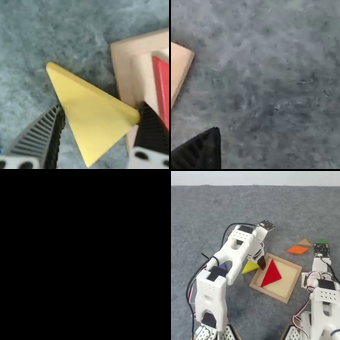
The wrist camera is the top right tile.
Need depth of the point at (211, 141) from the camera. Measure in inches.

Around 4.6 inches

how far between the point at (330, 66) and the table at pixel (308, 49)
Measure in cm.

Around 1.3 centimetres

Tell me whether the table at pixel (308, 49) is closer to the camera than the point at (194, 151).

No

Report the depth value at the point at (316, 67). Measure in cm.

Around 14.6 centimetres

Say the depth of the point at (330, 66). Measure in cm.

Around 14.7 centimetres

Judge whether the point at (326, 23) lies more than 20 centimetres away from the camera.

No

